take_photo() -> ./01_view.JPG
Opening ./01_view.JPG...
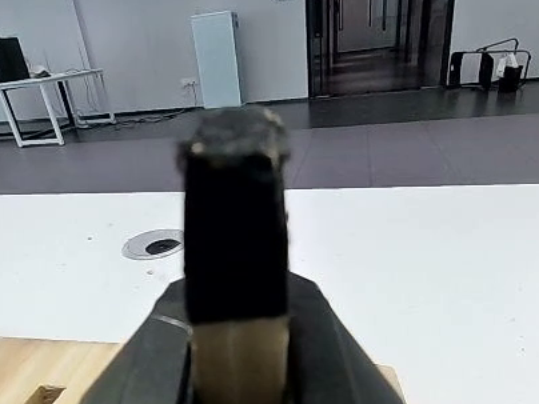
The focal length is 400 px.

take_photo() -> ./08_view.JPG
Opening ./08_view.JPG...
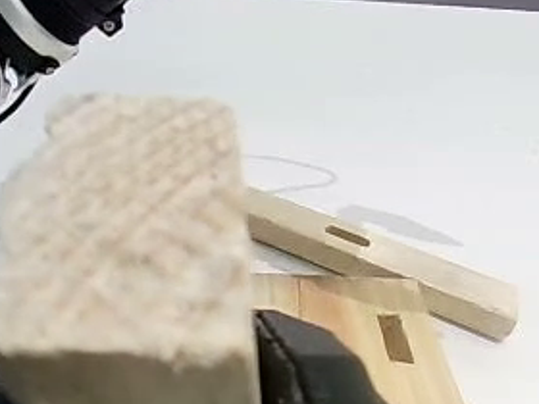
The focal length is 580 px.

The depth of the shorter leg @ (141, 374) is 5.2 cm.
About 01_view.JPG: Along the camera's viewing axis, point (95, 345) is 17.7 cm out.
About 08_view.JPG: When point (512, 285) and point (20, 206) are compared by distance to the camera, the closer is point (20, 206).
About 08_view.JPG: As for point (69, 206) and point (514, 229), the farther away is point (514, 229).
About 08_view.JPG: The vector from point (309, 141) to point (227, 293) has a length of 46.9 cm.
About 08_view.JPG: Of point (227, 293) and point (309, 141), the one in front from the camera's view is point (227, 293).
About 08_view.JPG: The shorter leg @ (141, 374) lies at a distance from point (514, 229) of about 44.8 cm.
